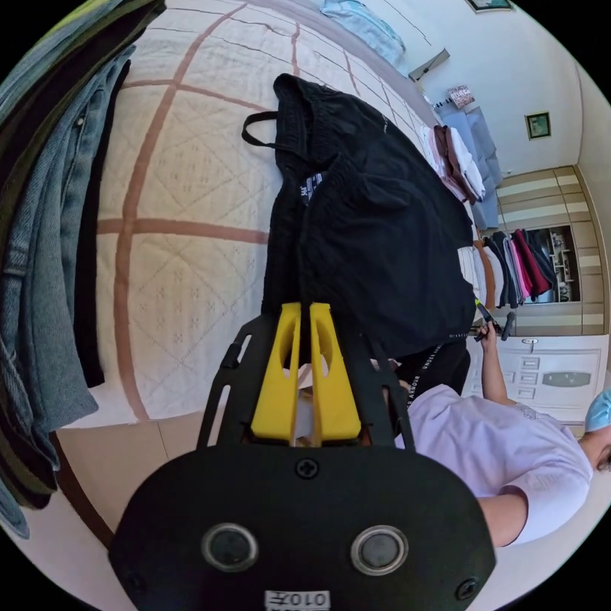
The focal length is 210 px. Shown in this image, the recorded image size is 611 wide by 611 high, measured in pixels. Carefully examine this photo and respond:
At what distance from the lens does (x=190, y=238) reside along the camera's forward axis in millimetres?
146

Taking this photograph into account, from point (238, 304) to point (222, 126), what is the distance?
0.19 m

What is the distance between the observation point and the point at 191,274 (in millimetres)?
148

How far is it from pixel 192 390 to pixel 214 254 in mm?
117

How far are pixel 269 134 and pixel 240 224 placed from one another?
133 mm

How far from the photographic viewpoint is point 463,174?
505mm

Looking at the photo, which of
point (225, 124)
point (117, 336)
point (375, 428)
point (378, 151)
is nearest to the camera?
point (375, 428)

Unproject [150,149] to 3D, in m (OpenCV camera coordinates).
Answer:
(-0.134, -0.137, 0.121)

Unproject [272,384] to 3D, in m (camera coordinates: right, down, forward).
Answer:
(-0.012, 0.030, 0.076)

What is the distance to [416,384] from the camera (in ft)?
1.79

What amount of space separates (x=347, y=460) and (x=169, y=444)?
0.82 m

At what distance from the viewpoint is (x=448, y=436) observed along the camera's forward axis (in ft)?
1.18

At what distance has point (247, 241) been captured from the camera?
0.17 m

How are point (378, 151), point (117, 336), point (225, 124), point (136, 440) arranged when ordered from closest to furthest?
point (117, 336) → point (225, 124) → point (378, 151) → point (136, 440)

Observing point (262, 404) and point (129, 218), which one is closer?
point (262, 404)

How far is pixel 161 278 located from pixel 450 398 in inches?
26.09

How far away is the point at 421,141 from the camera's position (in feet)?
1.83

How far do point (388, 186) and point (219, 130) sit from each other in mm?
261

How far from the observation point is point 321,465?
4.7 centimetres

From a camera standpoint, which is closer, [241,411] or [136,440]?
[241,411]

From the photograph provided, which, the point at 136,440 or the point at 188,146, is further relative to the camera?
the point at 136,440

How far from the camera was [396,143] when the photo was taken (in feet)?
1.22

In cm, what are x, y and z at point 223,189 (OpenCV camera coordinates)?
(-7.3, -10.4, 16.2)
